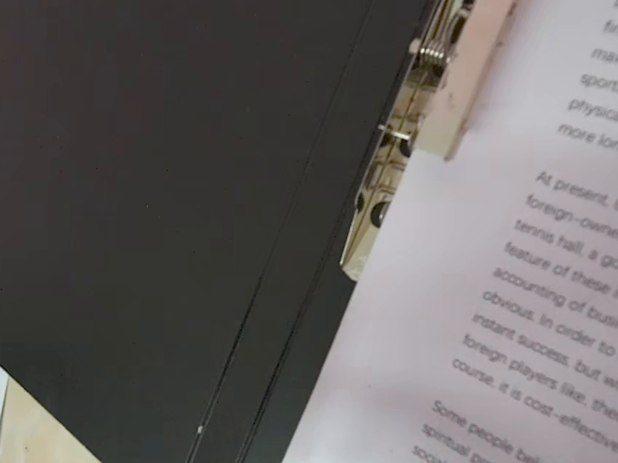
### Is point [94, 326] further away from the camera than point [474, 83]? Return a boolean.
true

### In the actual world, point [36, 104] is how far from point [556, 101] (millimetres)? Roughly is fine.
~233 mm

### Tell me how far into the scene point [36, 104] sits, measured from the camera. Measure in millimetres. Roughly is fine.
~249 mm

### Need depth of point [405, 11] from the camera. Measure in millimetres. Roughly is fine.
~166 mm

### What's the depth to point [42, 110] (millimetres)? Roughly is fine.
~246 mm

### How far is point [556, 101] from where the picture was taken (millimetres)? Roughly is fine.
~137 mm

### what is distance between point [474, 83] and point [94, 326]
Measure in millimetres. Roughly is fine.
~167 mm

### Tell me the distance from the viewpoint to point [553, 229]. Measure in millimetres. Roughly is fine.
~130 mm

